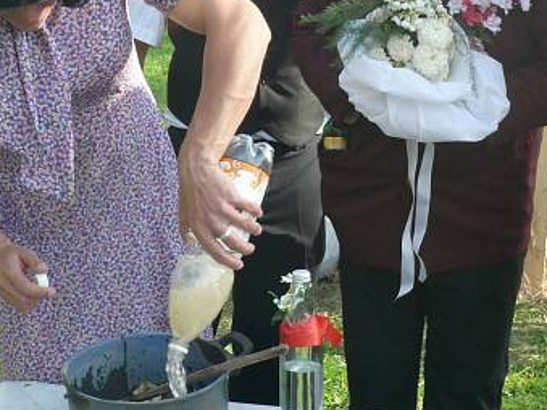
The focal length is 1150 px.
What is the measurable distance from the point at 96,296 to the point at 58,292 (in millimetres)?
72

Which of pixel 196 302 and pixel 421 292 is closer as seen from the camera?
pixel 196 302

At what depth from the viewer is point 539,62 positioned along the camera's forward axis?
2.62 meters

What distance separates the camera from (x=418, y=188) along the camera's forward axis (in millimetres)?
2671

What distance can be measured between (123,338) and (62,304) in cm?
27

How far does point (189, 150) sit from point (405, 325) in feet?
3.37

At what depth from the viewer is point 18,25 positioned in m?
2.08

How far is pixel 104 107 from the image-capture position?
2.28 metres

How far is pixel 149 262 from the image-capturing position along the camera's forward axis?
2.31 m

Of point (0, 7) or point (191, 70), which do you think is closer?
point (0, 7)

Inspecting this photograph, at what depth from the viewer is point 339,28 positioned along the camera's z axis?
2.60 m

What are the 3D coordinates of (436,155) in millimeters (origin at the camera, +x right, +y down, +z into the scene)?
(379, -115, 2686)

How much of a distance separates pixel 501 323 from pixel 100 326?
101cm

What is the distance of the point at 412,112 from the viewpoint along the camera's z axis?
2477 millimetres

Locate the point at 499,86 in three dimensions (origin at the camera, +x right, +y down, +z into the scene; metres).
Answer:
(0.49, -0.26, 2.51)

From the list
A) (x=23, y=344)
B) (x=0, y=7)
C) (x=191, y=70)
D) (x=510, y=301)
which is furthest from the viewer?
(x=191, y=70)

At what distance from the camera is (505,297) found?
2.75 m

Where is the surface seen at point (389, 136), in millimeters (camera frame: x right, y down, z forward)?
(272, -161, 2692)

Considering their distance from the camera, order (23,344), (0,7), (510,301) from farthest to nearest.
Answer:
(510,301) → (23,344) → (0,7)

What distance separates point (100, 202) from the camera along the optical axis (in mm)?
2275

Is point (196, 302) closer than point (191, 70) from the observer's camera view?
Yes

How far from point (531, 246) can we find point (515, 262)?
2.96m

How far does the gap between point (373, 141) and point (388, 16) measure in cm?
34
